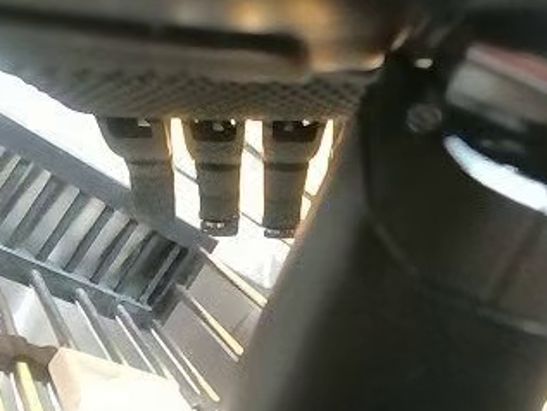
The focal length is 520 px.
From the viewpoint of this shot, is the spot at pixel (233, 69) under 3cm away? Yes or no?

no

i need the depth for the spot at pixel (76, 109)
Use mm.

74mm

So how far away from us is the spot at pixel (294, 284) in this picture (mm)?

63mm

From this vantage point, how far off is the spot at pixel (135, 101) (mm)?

72mm

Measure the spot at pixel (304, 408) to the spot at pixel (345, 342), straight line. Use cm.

1.0cm

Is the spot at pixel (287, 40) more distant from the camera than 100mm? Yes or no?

no

